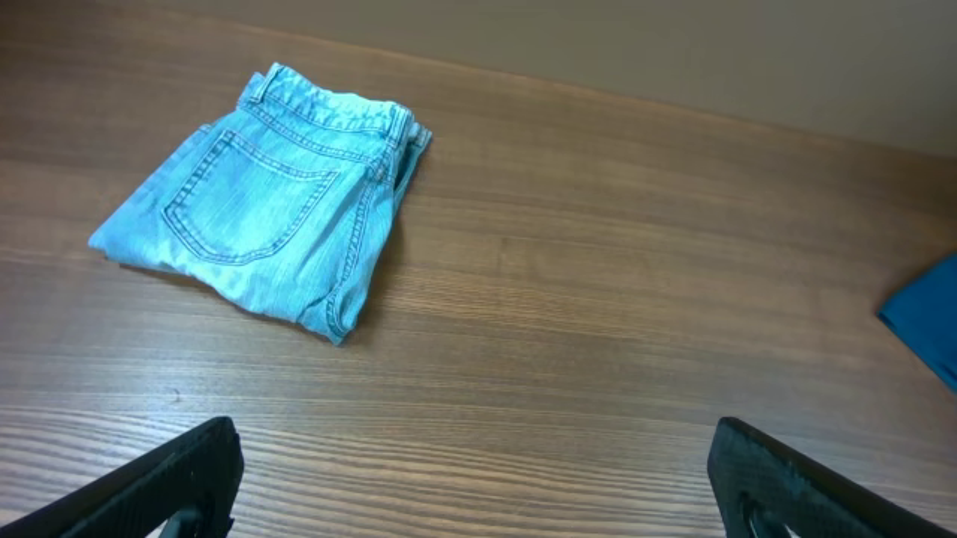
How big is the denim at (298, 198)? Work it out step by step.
Real span ≈ 22.4 cm
Edge pixels: (175, 152), (389, 232)
Apparent span = √((389 − 175)² + (232 − 152)²) = 228 px
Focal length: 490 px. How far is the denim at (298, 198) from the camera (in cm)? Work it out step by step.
Depth = focal length × real span ÷ apparent span = 490 × 22.4 ÷ 228 = 48.1 cm
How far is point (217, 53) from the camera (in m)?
0.58
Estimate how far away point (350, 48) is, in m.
0.62
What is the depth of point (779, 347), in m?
0.51
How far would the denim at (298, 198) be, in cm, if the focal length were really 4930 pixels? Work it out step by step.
Depth = focal length × real span ÷ apparent span = 4930 × 22.4 ÷ 228 = 484.4 cm
